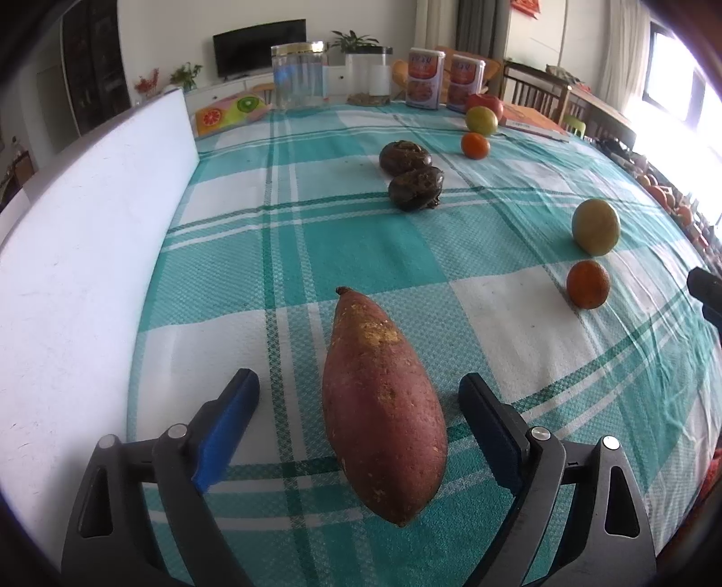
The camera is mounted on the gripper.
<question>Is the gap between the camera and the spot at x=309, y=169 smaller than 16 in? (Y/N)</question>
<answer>Y</answer>
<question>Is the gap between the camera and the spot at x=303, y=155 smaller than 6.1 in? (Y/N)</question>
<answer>N</answer>
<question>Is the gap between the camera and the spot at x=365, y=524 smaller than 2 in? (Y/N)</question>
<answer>N</answer>
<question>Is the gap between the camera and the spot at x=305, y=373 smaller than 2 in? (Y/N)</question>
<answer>N</answer>
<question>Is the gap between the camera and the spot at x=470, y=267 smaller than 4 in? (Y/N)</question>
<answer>N</answer>
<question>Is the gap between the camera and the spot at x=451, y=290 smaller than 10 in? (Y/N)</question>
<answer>Y</answer>
